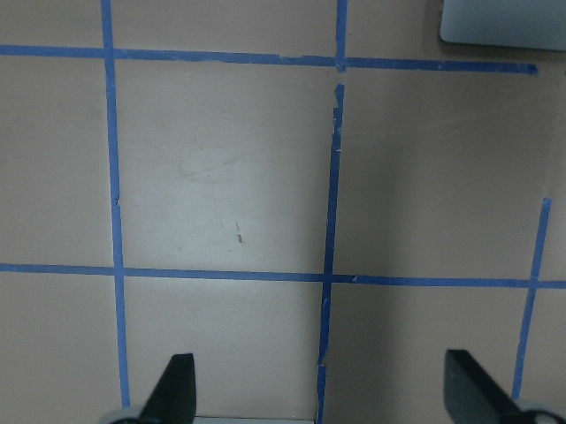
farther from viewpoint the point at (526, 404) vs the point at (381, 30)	The point at (526, 404)
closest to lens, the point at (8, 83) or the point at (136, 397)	The point at (8, 83)
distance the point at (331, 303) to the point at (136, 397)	272 mm
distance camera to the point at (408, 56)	425 mm
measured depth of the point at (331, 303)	486 mm
